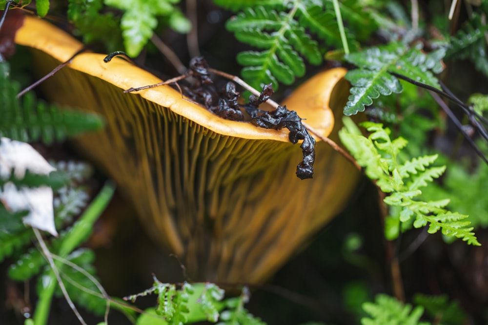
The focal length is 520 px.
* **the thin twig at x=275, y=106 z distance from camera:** 6 in
